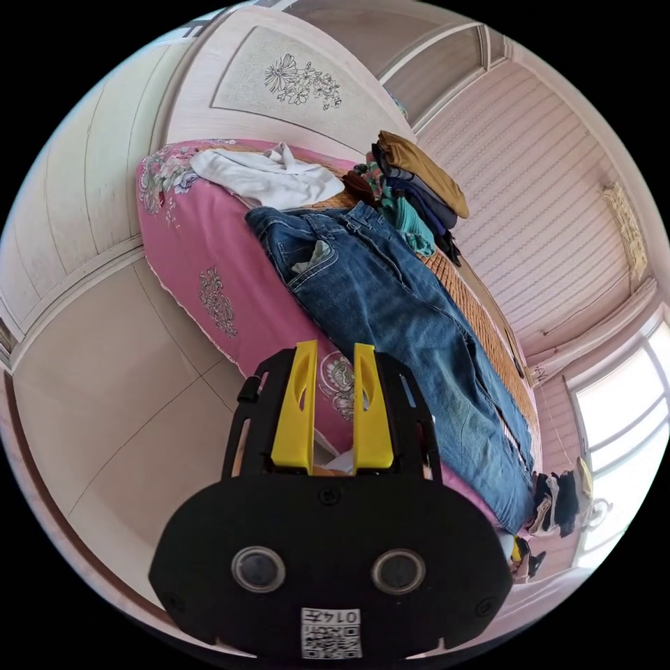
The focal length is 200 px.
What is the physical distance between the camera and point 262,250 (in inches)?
9.80

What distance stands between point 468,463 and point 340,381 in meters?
0.292

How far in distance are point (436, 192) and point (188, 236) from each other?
25.06 inches

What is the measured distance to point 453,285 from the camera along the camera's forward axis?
75.9 cm

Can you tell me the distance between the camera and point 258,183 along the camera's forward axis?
282 mm

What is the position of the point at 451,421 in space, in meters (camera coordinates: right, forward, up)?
(0.181, 0.266, -0.126)

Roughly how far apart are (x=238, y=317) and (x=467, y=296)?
3.149 ft

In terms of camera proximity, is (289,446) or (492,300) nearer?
(289,446)

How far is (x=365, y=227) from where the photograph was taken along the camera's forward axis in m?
0.396

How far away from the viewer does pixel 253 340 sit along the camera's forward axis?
331 mm

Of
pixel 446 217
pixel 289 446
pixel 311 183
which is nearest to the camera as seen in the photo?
pixel 289 446

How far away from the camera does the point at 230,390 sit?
2.062 feet

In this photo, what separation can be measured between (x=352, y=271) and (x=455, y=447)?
328mm

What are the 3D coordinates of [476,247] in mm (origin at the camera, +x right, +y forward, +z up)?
(1462, 1614, 990)

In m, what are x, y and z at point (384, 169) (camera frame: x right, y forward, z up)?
(0.128, 0.403, 0.467)

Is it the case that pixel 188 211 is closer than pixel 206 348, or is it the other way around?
pixel 188 211

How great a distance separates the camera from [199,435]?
0.509 metres

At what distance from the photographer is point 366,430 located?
0.071 m

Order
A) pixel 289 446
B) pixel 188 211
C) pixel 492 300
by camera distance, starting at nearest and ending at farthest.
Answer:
pixel 289 446 → pixel 188 211 → pixel 492 300

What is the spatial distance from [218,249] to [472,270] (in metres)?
2.227

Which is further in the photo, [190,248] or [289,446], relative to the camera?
[190,248]

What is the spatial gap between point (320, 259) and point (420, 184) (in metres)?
0.432

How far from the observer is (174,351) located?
0.572 metres
